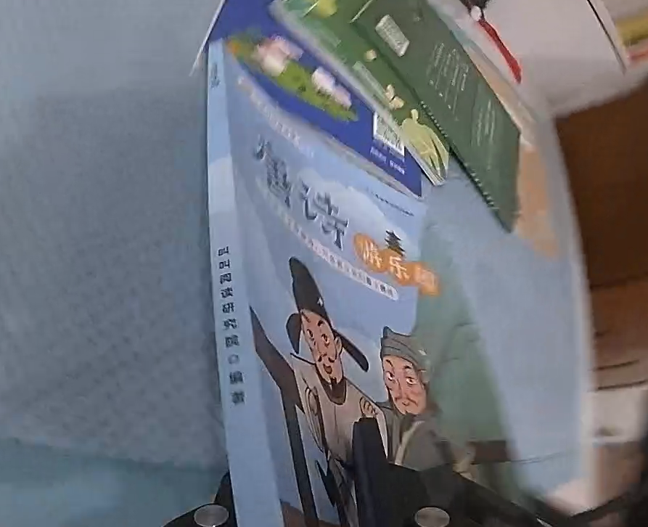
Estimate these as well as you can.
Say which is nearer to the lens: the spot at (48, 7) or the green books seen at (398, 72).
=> The spot at (48, 7).
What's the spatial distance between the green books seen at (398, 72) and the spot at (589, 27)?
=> Approx. 53 centimetres.
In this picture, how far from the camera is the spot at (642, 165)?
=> Approx. 60 centimetres.
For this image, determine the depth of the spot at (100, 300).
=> Approx. 14 centimetres.
